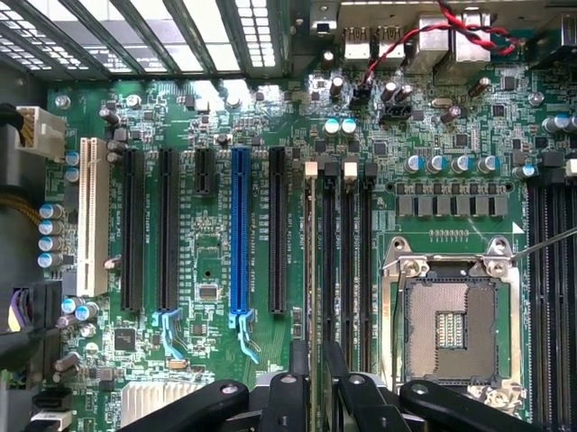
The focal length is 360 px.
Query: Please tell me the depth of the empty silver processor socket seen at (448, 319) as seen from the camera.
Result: approx. 8in
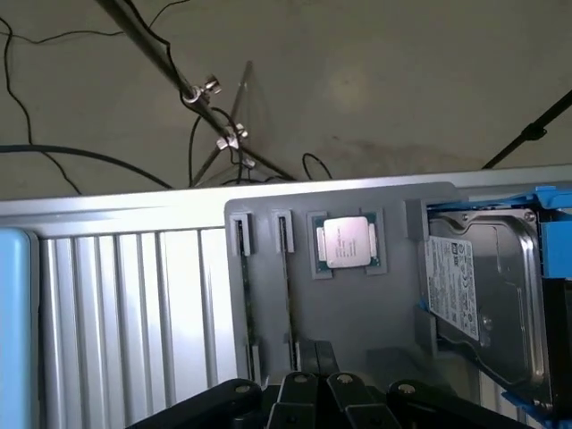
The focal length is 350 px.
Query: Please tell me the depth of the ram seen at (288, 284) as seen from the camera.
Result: approx. 12in
